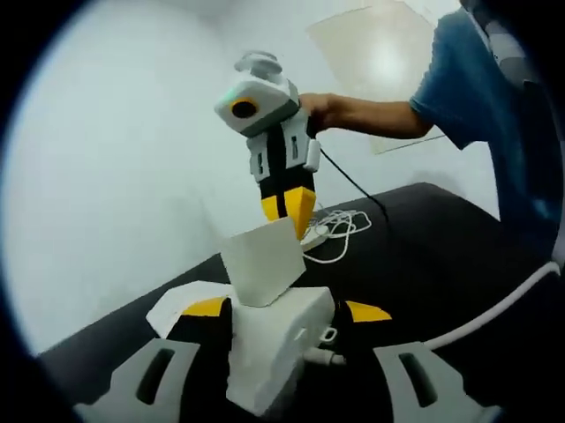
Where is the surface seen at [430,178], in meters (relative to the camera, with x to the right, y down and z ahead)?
(0.519, -0.136, 0.529)

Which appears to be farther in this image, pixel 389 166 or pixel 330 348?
pixel 389 166

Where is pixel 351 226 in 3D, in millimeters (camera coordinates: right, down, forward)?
(127, 23, 359)

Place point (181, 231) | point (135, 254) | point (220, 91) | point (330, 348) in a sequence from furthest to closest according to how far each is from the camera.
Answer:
1. point (220, 91)
2. point (181, 231)
3. point (135, 254)
4. point (330, 348)

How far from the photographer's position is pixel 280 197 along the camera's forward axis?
0.182 meters

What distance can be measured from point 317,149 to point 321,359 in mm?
172

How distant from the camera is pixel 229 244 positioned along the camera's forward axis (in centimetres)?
11.5

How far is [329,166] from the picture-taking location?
716 millimetres

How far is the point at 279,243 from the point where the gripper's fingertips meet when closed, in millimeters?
33

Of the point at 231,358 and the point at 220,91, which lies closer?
the point at 231,358

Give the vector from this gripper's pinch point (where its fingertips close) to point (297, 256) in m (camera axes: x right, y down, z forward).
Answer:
(0.011, -0.016, 0.031)

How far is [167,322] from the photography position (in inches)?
4.69

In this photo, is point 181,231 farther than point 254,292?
Yes

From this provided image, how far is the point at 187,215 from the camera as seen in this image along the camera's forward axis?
529 mm

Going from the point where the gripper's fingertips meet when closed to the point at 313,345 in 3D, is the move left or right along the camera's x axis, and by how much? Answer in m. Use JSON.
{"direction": "right", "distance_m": 0.019}

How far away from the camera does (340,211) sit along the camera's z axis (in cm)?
54.1

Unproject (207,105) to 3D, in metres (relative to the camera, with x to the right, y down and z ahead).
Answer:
(-0.349, -0.473, 0.646)

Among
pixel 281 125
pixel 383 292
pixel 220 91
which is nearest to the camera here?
pixel 383 292

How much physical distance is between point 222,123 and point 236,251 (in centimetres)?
77.5

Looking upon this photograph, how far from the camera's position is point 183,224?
510mm

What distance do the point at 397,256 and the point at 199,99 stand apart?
851mm

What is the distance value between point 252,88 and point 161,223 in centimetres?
47.8

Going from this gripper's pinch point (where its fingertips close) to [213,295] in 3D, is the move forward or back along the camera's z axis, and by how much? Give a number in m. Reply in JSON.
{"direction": "forward", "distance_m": 0.031}

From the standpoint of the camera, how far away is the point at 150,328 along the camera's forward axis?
0.172 metres

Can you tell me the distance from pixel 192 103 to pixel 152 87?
19.8cm

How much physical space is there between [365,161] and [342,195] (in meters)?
0.164

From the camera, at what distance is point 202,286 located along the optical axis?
7.24 inches
